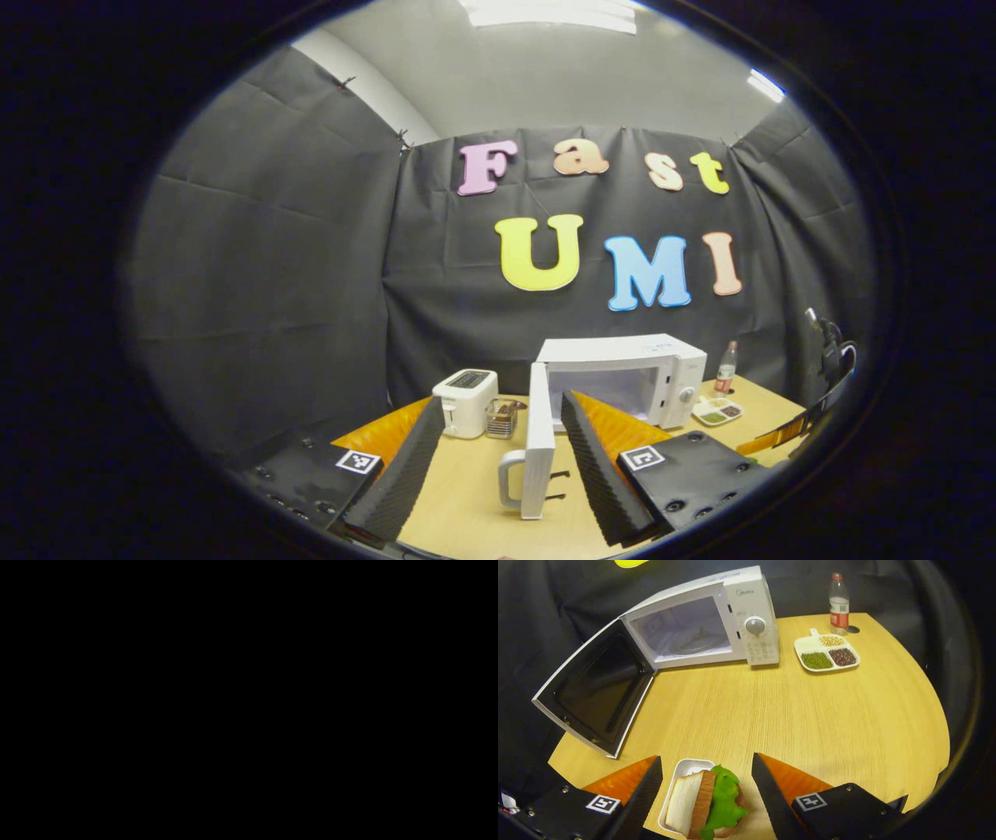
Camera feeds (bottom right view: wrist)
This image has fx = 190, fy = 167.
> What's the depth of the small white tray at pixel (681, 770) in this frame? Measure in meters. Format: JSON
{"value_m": 0.266}
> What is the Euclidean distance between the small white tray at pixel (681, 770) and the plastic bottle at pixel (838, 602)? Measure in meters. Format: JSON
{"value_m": 0.599}
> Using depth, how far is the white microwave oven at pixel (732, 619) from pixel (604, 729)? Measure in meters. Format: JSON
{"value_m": 0.409}
